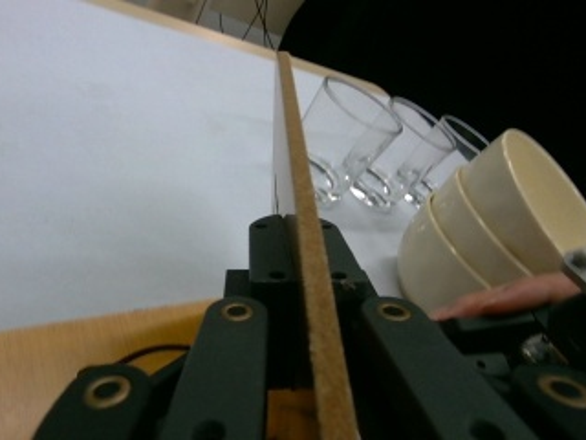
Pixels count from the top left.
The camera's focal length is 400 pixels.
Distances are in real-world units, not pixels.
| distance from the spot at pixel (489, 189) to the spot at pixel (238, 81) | 11.5 in |
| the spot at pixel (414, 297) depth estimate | 11.6 in |
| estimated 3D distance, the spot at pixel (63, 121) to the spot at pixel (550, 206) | 14.0 in |
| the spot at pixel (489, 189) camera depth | 9.9 in |
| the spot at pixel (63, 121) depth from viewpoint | 9.8 in |
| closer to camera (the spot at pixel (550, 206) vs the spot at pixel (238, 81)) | The spot at pixel (550, 206) |
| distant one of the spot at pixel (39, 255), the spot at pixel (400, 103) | The spot at pixel (400, 103) |
